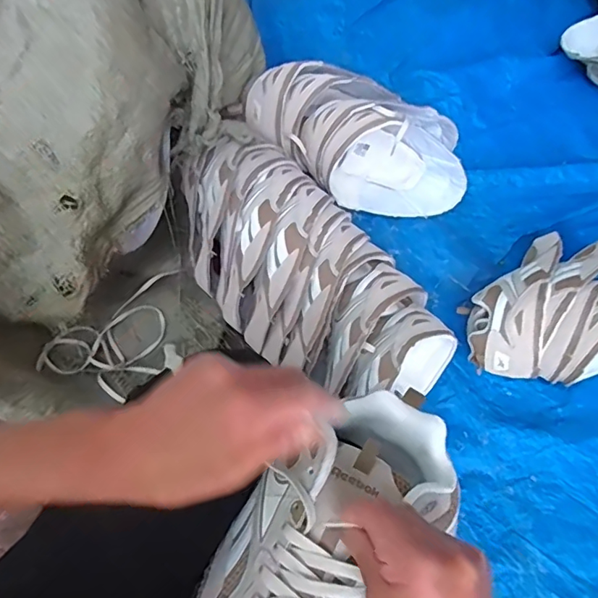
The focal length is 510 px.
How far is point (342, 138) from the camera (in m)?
0.729
